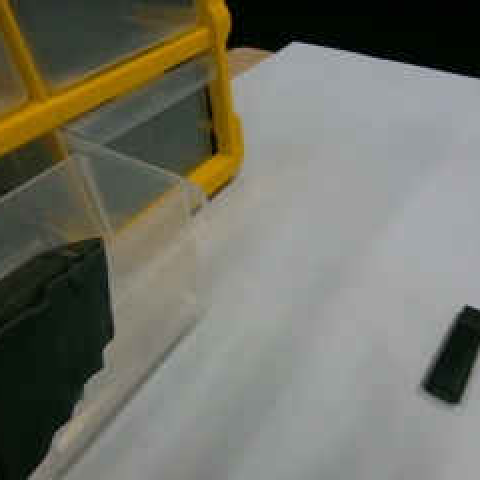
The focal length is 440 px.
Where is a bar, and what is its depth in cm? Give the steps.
Position in the image: (459, 355)
Edge pixels: (442, 346), (474, 362)
Size in the image = √((474 - 442)² + (362 - 346)²) = 36 px
Physical size ≈ 1.8 cm
Depth = focal length · physical size / size in the image = 440 · 1.8 / 36 = 22.0 cm
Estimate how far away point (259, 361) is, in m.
0.238
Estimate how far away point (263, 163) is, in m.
0.376
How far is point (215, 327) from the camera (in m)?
0.255
